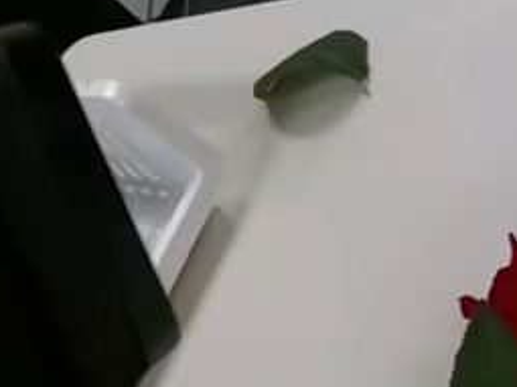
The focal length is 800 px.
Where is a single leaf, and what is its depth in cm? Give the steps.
Location: (313, 65)
Edge pixels: (264, 74), (368, 54)
Size in pixels = sqrt((368 - 264)^2 + (74 - 54)^2) = 106 px
Physical size: about 7.5 cm
Depth = focal length * physical size / size in pixels = 800 * 7.5 / 106 = 56.6 cm
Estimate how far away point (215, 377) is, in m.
0.524
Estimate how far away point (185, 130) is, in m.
0.558
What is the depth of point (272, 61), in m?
0.645
